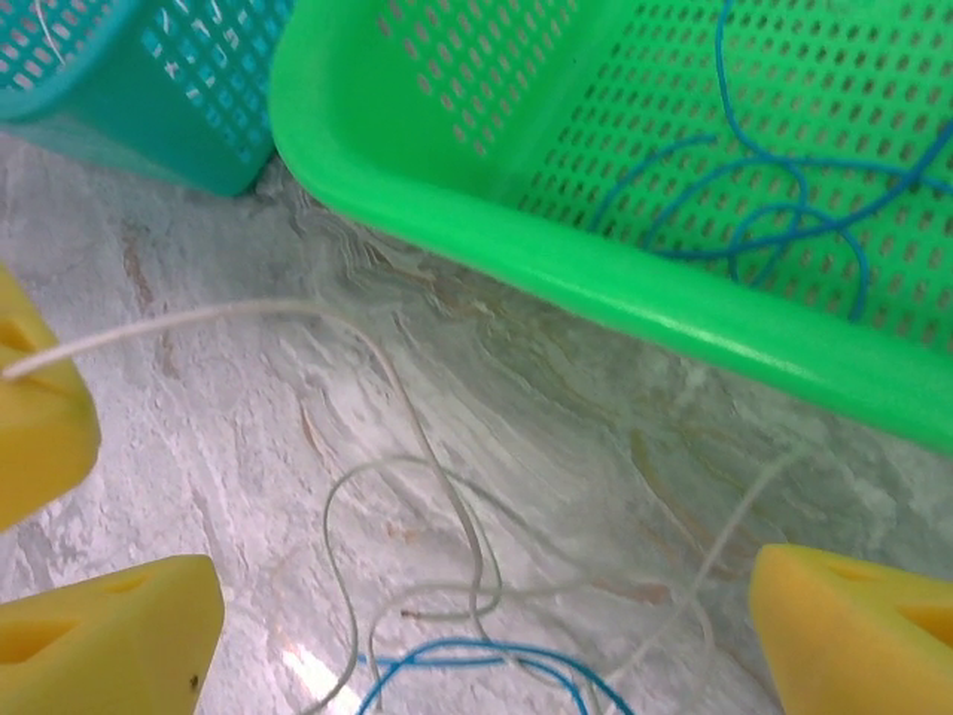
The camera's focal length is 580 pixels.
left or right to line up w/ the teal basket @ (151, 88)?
left
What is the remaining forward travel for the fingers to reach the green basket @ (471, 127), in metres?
0.174 metres
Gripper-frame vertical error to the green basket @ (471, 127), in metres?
up 0.057 metres
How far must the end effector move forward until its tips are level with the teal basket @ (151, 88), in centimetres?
17.8 centimetres
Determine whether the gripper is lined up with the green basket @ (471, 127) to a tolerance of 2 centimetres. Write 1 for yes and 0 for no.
0
